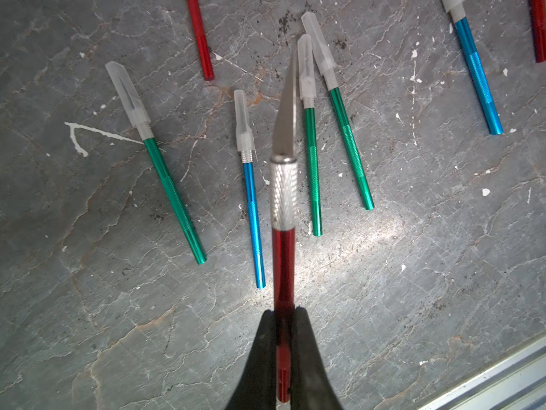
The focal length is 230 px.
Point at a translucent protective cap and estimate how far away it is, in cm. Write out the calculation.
Location: (132, 103)
Opposite edges: (112, 61), (141, 122)
Apparent span = √((141 − 112)² + (122 − 61)²) = 68 px
Physical span ≈ 4.6 cm
Distance = focal length × physical span / apparent span = 230 × 4.6 / 68 = 15.6 cm
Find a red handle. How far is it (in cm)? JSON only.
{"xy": [202, 40], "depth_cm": 16.3}
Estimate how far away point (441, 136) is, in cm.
19.7
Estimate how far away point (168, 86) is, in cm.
16.9
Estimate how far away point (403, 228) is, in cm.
20.1
